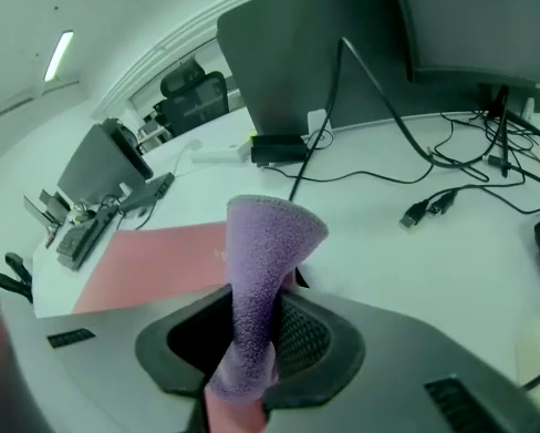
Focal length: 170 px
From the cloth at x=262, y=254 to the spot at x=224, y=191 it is 226 mm.
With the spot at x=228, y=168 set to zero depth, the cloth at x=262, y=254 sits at -254 mm.
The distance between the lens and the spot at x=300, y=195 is 221 mm.
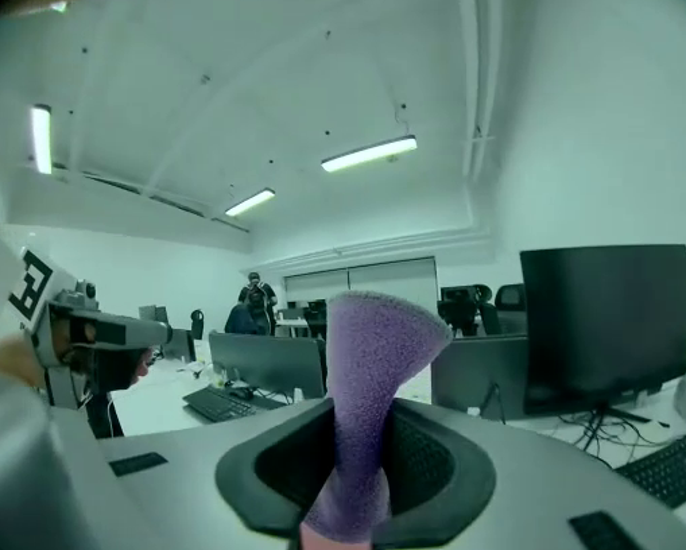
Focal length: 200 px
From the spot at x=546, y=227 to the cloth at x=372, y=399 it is 2147 mm.
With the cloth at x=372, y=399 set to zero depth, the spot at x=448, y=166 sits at 2895 mm.
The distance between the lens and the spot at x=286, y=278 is 5028 mm.
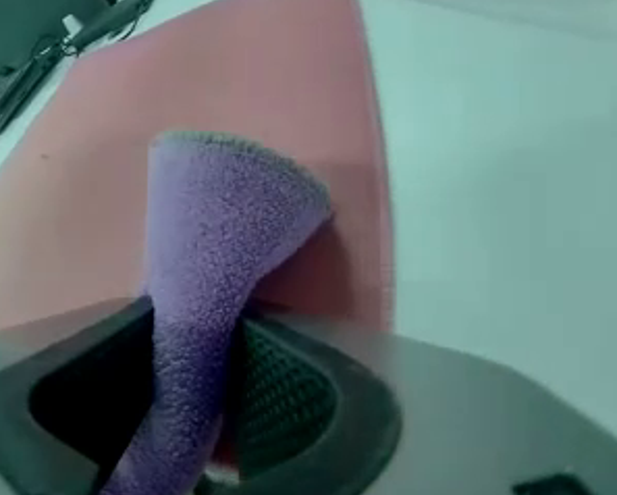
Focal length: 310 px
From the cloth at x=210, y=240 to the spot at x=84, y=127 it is 275 mm.
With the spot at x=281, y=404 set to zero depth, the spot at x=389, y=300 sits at 45 mm.
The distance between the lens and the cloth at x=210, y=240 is 89 mm.
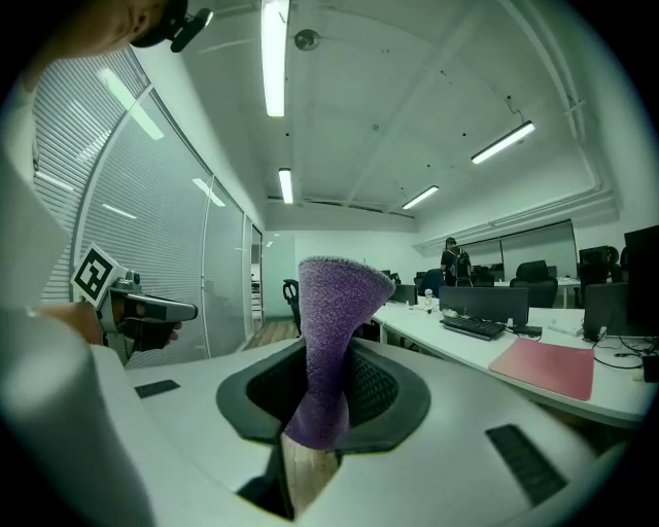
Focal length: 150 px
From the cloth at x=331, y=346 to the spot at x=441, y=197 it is 5445 mm.
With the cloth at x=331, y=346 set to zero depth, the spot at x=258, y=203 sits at 3424 mm.
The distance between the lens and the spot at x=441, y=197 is 3883 mm.
